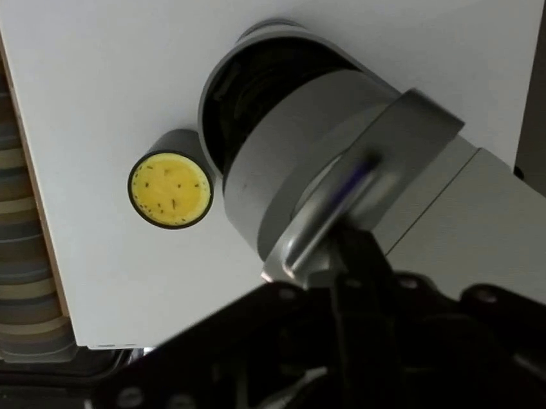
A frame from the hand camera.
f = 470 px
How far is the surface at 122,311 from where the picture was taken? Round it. Maybe 68cm.
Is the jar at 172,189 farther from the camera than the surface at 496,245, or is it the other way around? The jar at 172,189.
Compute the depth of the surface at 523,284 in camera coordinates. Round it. About 31cm from the camera.
